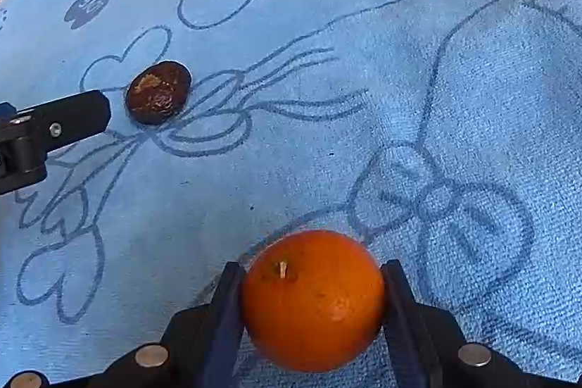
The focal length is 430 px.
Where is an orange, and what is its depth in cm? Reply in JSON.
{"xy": [314, 287], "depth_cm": 9.8}
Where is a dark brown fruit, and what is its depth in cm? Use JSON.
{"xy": [158, 93], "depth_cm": 21.7}
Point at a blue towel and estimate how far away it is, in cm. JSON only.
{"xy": [412, 80], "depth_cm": 19.1}
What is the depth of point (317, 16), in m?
0.253
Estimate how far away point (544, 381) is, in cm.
6.8
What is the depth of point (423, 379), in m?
0.069
